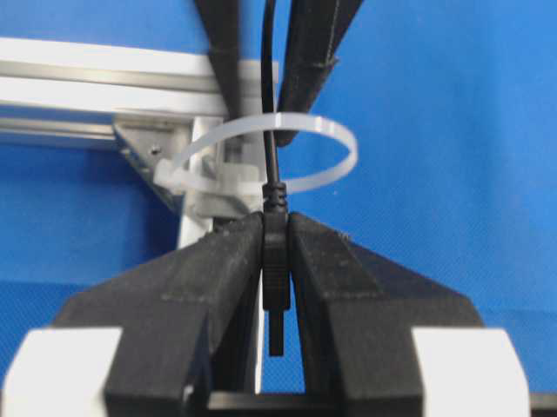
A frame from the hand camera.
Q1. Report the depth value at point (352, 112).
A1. 24.2 cm

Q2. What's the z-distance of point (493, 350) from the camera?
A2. 6.5 cm

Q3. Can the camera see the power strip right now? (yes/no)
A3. no

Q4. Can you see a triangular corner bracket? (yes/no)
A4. yes

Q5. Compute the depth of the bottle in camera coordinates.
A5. I'd need a view that shows the bottle, and this one doesn't.

